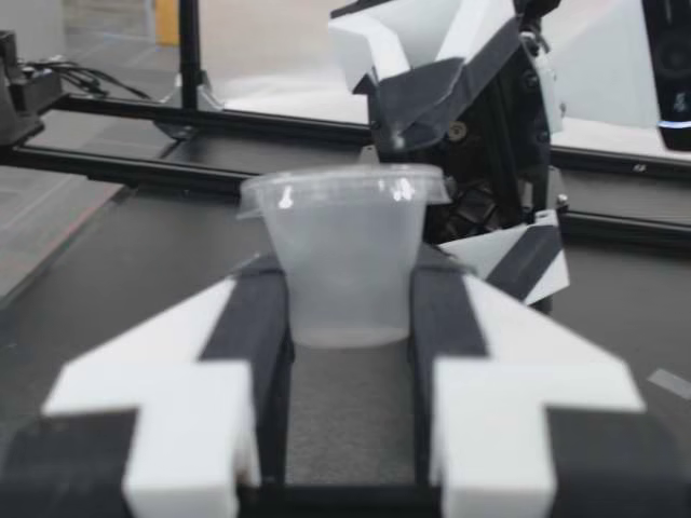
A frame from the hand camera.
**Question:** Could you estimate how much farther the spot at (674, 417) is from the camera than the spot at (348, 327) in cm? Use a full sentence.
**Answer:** The spot at (674, 417) is more remote from the camera than the spot at (348, 327) by 32.1 centimetres.

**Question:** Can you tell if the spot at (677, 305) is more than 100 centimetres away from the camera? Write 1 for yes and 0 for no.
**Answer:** 0

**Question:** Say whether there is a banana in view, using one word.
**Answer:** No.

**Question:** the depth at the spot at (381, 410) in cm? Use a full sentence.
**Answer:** Looking through the camera, the spot at (381, 410) is about 41.6 centimetres away.

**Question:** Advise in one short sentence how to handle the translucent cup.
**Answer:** Grip it gently by its sides so that the thin plastic isn't crushed.

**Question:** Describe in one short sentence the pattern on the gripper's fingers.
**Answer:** The fingers have contrasting black and white patches.

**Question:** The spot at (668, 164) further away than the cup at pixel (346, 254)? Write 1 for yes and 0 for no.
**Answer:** 1

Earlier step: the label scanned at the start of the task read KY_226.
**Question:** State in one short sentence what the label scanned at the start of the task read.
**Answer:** The label read KY_226.

